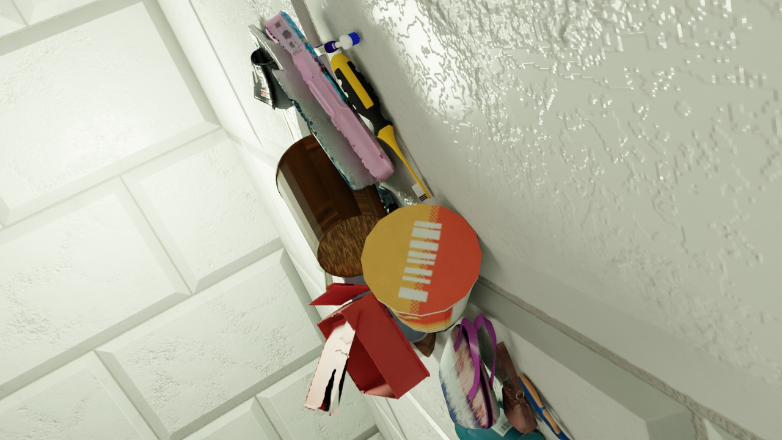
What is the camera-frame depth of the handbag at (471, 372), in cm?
70.6
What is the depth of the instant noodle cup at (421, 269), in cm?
63.5
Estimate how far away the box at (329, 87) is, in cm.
69.0
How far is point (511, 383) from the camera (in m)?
0.679
